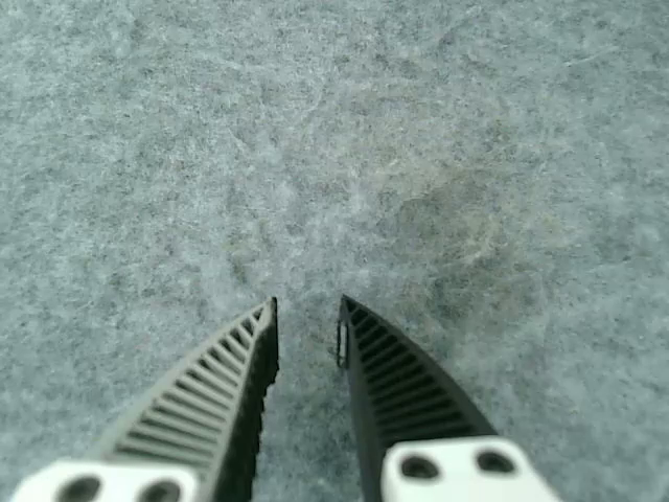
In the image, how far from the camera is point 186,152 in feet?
0.645

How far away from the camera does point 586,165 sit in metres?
0.198

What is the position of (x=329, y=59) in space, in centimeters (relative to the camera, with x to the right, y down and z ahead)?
(-0.2, -8.9, 21.3)

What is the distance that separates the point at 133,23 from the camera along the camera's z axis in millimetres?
218

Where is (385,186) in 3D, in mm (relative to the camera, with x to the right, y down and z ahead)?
(21, -28, 193)

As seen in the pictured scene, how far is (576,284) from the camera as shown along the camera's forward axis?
0.181 m

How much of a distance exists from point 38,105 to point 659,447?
27.4 centimetres

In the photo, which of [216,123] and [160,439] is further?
[216,123]

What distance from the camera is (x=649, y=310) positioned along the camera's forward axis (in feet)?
0.578

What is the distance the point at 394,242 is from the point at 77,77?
6.13 inches

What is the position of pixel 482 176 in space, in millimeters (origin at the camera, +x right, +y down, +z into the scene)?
(62, -33, 196)

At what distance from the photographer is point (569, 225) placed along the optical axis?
0.620 feet

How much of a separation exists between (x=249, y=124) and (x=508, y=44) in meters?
0.124

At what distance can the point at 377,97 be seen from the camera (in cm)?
20.7

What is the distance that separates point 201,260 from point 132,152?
0.188ft

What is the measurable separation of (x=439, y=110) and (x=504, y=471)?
0.530ft

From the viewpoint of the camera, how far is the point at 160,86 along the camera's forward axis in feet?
0.679

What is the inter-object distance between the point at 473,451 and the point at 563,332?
0.372 feet

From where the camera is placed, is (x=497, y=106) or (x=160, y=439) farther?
(x=497, y=106)

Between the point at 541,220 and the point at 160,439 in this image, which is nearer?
the point at 160,439

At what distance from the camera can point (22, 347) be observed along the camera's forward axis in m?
0.168
